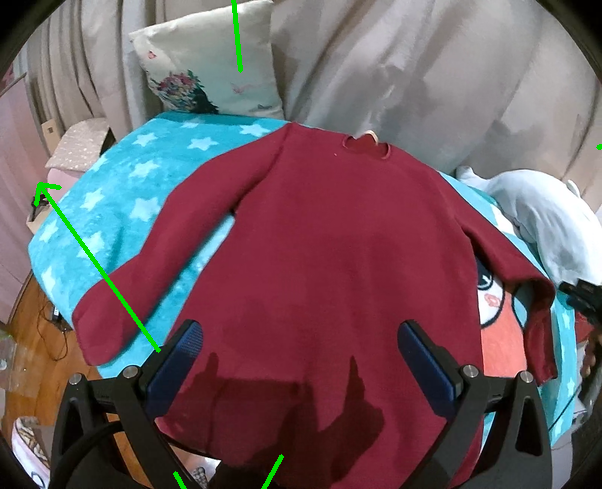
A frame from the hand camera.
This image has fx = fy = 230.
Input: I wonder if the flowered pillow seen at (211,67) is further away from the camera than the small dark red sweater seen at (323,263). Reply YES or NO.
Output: YES.
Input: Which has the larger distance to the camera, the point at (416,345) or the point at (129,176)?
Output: The point at (129,176).
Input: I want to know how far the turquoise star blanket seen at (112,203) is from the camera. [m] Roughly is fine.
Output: 0.26 m.
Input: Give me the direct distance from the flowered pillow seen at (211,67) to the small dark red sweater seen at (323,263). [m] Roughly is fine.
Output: 0.38 m.
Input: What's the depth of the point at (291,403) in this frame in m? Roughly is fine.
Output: 0.15 m.
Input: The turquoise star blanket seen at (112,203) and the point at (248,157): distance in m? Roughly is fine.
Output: 0.22 m.
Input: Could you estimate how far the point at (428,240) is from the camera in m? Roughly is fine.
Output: 0.26 m.
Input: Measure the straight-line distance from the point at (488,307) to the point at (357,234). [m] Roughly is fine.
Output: 0.21 m.
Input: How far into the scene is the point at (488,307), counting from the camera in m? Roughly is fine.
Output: 0.23 m.
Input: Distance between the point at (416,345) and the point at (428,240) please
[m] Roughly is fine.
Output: 0.22 m.
